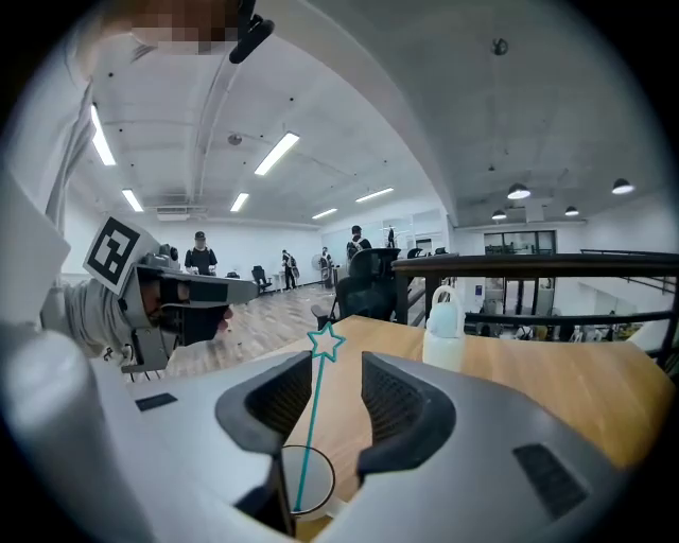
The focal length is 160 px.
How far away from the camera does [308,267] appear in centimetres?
601.0

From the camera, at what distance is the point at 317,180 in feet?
14.26

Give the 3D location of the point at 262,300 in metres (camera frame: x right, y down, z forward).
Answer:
(-2.278, 0.830, 4.594)

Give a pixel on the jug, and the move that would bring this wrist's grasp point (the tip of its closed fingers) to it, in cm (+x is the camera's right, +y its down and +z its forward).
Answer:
[444, 319], offset (19.7, 3.0, 14.3)

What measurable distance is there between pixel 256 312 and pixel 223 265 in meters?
2.34

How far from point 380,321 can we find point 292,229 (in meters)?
5.74

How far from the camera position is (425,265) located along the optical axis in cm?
61.5

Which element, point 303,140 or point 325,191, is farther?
point 325,191

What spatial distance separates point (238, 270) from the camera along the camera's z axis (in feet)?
15.75

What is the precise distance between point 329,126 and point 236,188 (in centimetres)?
316.8

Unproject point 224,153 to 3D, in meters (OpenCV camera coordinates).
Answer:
(-2.330, -2.486, 2.432)

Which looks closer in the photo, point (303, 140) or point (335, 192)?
point (303, 140)

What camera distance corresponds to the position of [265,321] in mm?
2812

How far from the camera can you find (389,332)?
56.0 centimetres

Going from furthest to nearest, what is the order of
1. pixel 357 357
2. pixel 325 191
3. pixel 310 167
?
1. pixel 325 191
2. pixel 310 167
3. pixel 357 357

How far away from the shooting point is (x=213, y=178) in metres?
3.12

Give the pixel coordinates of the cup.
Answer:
(303, 484)

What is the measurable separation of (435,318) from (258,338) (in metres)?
2.44

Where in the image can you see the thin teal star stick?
(312,423)

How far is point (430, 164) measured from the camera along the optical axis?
1.60 metres
